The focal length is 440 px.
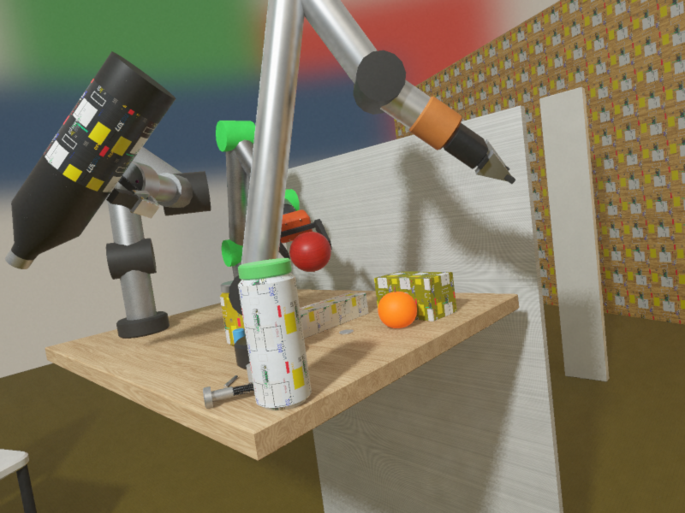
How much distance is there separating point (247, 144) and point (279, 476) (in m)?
1.397

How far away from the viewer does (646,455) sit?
5.419 feet

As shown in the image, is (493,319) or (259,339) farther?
(493,319)

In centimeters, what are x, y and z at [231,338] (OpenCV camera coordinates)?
(-18.4, 13.6, 73.7)

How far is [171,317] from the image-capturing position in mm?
1116

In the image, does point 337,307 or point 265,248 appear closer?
point 265,248

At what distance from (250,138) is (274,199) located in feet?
1.793

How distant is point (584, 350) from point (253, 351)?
238.1cm

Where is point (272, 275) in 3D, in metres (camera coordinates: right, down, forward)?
(-0.070, 0.019, 0.448)

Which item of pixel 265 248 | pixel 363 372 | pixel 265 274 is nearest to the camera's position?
pixel 265 274

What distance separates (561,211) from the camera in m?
2.334

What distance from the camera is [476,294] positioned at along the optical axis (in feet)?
2.984

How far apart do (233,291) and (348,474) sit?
1050 mm

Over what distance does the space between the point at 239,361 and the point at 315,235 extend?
325 mm

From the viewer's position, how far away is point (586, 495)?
147.9 centimetres

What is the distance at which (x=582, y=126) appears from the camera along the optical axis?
2206 mm

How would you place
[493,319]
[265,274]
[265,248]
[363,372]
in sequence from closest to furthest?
[265,274] < [363,372] < [265,248] < [493,319]

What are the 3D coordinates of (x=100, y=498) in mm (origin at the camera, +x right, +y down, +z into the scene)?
(-1002, 1005, 1842)

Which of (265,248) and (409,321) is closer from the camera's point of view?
(265,248)

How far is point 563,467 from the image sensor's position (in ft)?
5.398

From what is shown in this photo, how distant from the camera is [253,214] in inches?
23.80

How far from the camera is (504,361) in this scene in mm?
990

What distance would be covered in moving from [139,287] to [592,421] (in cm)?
193.5
